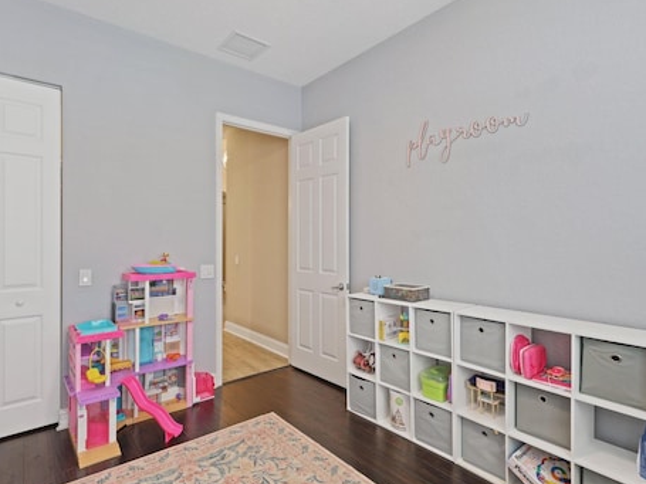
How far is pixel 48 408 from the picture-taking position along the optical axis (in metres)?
2.60

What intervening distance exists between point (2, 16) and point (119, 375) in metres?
2.51

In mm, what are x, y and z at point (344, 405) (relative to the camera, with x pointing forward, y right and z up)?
(3052, 169, -1318)

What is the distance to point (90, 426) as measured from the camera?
96.1 inches

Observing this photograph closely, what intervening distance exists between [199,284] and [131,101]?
1578mm

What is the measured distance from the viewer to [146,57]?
297 centimetres

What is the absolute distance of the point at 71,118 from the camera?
2644 mm

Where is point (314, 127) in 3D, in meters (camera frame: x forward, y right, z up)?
(3.76, -0.09, 1.16)

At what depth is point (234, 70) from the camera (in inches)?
136

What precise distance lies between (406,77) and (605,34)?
128 centimetres

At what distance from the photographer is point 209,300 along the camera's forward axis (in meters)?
3.31

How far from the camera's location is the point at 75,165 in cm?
266

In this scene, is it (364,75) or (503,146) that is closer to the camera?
(503,146)

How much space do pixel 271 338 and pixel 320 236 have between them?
5.40 ft

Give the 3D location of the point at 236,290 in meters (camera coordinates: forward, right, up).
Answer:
(5.28, -1.23, -0.68)

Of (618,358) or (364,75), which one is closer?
(618,358)

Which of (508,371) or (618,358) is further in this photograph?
(508,371)

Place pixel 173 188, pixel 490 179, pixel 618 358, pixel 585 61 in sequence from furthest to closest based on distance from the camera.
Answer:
pixel 173 188 > pixel 490 179 > pixel 585 61 > pixel 618 358

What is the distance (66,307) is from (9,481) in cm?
105

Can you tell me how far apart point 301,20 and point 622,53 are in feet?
6.57

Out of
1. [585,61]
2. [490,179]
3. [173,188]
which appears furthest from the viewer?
[173,188]

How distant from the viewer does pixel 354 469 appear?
7.17 ft

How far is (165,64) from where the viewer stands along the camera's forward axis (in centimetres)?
306
